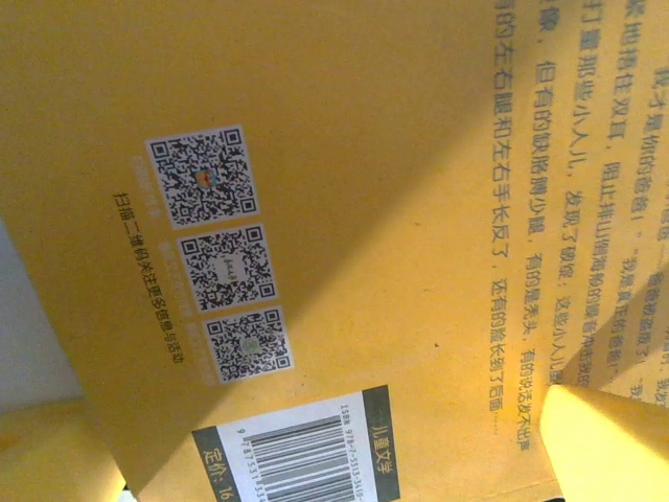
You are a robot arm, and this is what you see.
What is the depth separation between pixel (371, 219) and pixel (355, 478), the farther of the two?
Approximately 0.024 m
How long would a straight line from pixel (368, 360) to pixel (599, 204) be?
Approximately 0.050 m
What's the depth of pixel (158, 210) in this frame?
Approximately 0.062 m
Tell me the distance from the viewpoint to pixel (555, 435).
Approximately 0.090 m
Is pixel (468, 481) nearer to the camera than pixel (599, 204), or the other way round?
Pixel (599, 204)
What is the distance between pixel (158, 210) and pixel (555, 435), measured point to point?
Approximately 0.092 m
